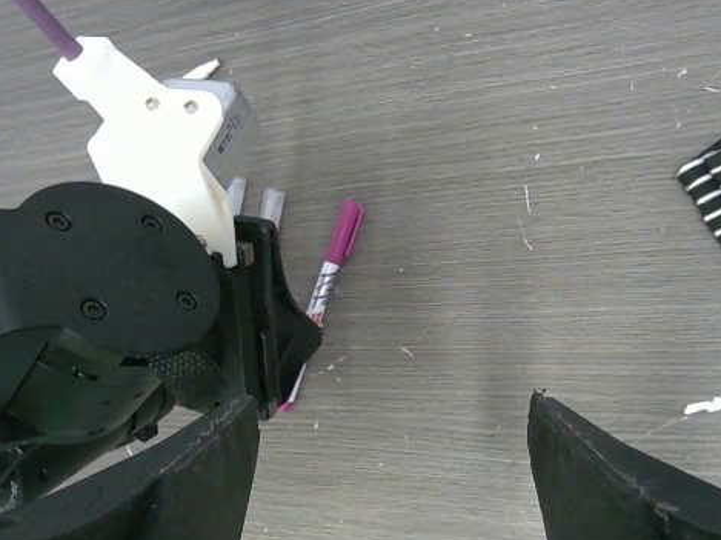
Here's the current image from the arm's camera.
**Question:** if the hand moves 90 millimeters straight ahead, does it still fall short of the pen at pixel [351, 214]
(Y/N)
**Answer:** Y

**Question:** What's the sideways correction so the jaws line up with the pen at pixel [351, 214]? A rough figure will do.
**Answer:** Left: 26 millimeters

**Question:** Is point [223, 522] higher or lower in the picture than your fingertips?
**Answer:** Lower

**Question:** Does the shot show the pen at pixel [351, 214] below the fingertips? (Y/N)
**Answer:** N

